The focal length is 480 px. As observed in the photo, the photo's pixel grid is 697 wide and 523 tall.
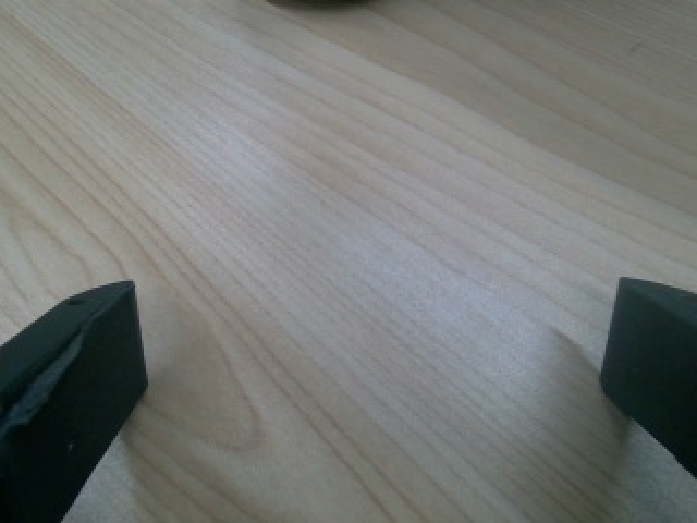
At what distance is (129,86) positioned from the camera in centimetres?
16.7

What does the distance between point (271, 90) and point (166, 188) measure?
0.053 meters

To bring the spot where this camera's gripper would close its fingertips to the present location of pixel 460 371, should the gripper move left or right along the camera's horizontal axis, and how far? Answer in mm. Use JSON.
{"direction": "right", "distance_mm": 26}

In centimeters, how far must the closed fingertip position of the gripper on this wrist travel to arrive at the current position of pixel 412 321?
2.5

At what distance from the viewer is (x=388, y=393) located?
122mm

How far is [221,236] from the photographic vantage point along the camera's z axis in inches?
5.53

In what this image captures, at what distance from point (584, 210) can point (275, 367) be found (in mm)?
106

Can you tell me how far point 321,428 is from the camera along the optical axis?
0.117 meters

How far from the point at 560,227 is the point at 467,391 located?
6.1 centimetres

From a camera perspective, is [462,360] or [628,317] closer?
[628,317]

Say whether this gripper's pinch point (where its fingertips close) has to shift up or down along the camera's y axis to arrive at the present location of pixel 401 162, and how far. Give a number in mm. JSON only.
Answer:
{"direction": "up", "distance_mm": 39}

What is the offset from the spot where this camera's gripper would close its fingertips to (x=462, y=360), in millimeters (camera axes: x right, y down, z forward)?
(27, 20, 14)

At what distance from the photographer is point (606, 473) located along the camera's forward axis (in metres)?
0.116

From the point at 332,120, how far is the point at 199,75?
5.3 cm

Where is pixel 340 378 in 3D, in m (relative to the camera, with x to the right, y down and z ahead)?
(-0.002, 0.030, 0.123)

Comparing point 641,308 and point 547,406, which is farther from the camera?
point 547,406

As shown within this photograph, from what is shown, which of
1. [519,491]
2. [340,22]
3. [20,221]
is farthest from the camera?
[340,22]

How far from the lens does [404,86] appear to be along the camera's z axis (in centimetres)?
17.2

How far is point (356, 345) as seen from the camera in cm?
12.7

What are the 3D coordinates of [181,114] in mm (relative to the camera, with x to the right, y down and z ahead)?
(-58, -51, 162)

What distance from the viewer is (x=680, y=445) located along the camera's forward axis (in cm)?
7.7

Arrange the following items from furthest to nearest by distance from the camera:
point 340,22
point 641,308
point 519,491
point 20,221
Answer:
point 340,22 → point 20,221 → point 519,491 → point 641,308

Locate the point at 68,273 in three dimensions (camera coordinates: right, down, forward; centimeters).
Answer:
(-8.1, 0.3, 13.3)

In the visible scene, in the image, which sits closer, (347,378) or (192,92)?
(347,378)

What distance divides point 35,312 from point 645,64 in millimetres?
224

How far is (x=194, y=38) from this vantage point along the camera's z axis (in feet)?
0.590
